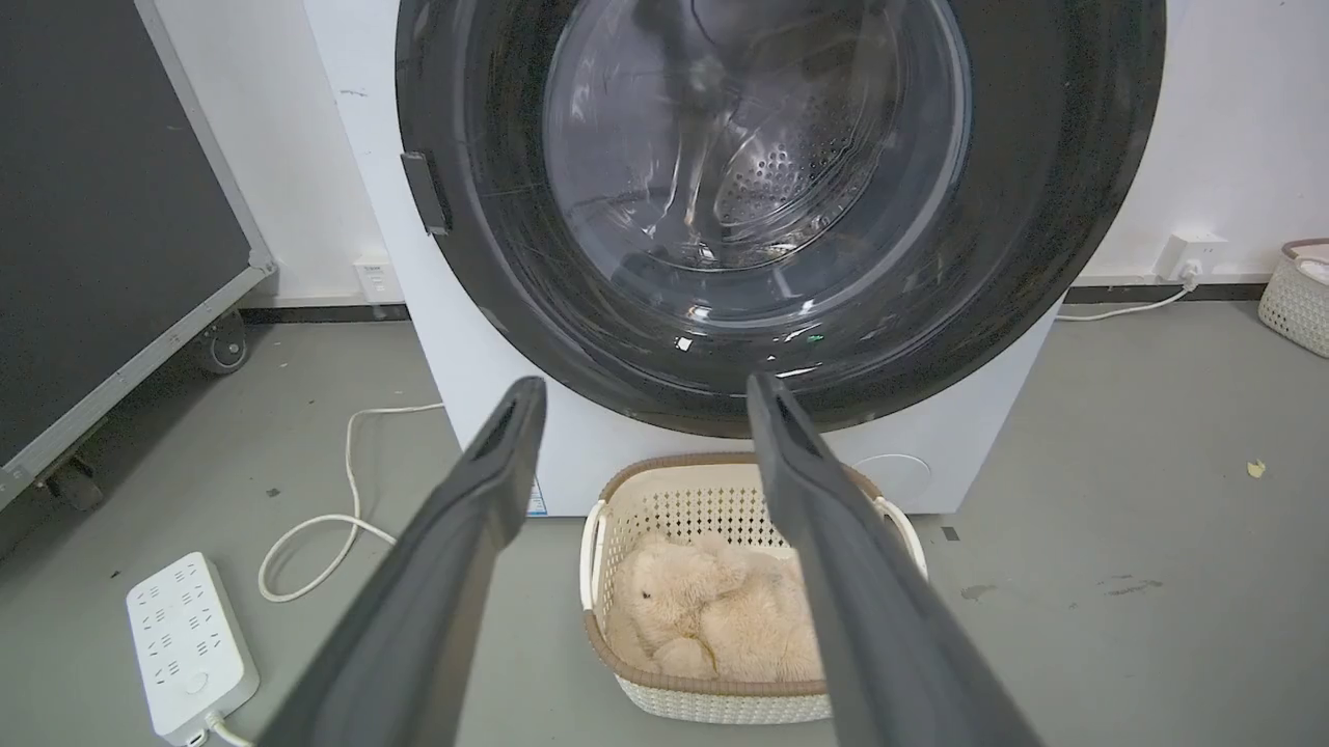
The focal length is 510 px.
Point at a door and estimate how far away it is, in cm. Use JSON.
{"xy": [1050, 238], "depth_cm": 34.1}
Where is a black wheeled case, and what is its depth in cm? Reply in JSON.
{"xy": [113, 238], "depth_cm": 74.8}
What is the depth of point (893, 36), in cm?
35.8
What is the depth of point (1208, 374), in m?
0.851
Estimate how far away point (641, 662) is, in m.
0.461
